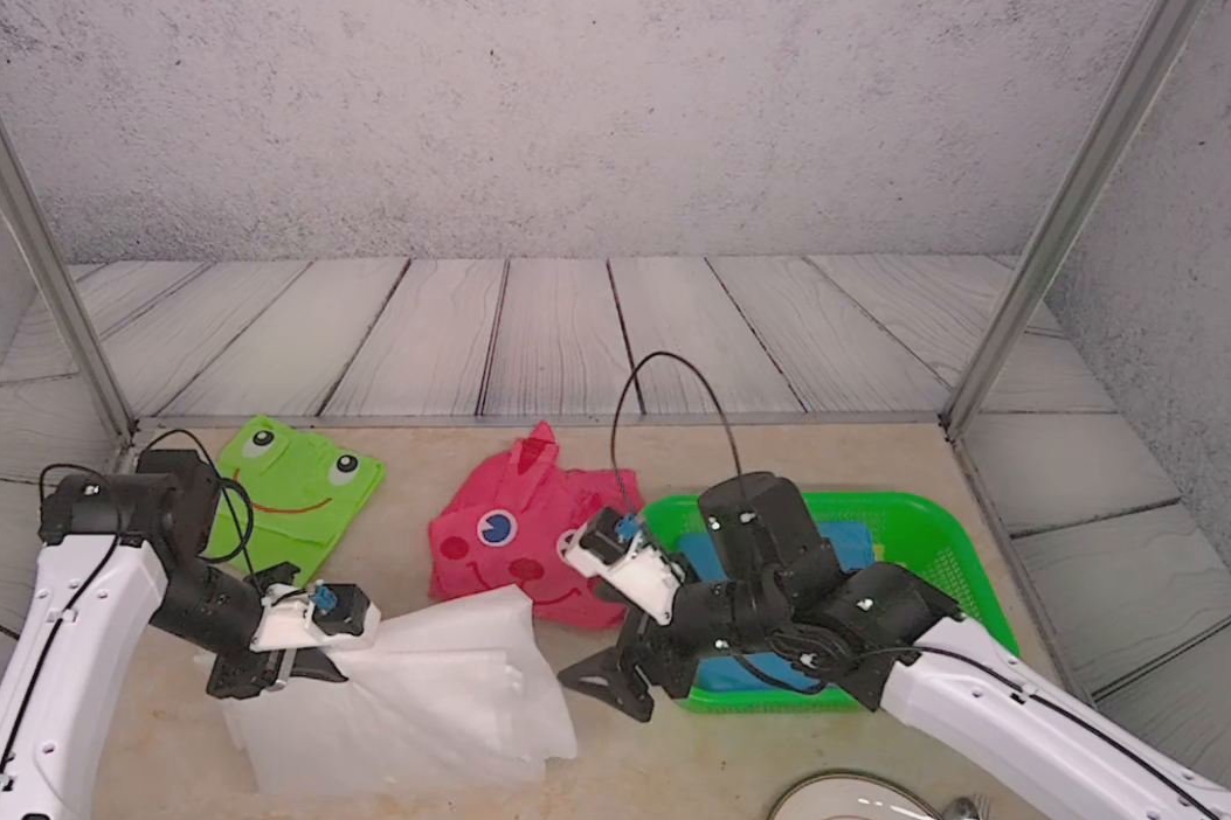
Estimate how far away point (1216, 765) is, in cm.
83.4
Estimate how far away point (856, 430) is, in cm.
123.5
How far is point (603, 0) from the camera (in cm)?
86.4
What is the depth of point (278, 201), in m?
1.024
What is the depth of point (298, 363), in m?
1.201
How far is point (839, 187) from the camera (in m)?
1.010
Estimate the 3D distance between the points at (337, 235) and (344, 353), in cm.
17.7
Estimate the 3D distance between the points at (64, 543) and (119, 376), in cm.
75.2
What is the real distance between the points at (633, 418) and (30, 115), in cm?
82.3
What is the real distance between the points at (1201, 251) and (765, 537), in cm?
61.5
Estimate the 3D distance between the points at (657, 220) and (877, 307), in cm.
32.5
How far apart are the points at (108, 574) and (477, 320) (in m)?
0.712
